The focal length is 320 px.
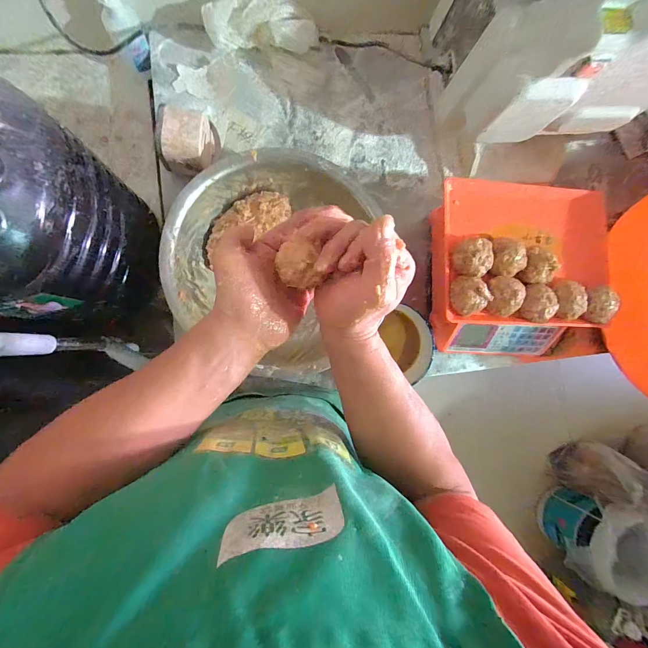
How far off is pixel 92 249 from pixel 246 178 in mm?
256

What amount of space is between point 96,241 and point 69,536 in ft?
1.163

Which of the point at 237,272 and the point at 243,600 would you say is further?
the point at 237,272

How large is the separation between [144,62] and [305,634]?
0.845 meters

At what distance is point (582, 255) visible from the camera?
52.5 centimetres

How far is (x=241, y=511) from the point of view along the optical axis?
202mm

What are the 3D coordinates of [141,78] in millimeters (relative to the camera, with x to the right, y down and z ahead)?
(-358, -480, 633)

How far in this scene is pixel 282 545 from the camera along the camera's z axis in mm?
176

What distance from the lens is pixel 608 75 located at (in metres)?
0.449

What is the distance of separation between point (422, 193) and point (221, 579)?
67.7 centimetres

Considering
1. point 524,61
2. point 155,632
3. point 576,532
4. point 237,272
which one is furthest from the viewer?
point 576,532

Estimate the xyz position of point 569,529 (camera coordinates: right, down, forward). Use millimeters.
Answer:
(1062, 889, 1401)

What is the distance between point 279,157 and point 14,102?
0.315 meters

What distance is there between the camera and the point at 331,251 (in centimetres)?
26.4

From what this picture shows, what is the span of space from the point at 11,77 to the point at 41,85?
5.2 cm

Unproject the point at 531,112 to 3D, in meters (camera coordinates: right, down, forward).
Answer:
(0.319, -0.326, 0.499)

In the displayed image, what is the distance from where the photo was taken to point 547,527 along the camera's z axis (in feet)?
4.959

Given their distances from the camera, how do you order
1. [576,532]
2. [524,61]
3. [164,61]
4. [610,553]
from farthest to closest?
[576,532] → [610,553] → [164,61] → [524,61]

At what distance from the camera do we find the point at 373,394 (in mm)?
316

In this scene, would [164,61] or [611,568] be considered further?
[611,568]

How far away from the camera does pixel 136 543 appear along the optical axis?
6.83 inches

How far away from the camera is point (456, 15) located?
20.69 inches

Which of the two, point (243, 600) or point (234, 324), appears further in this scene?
point (234, 324)
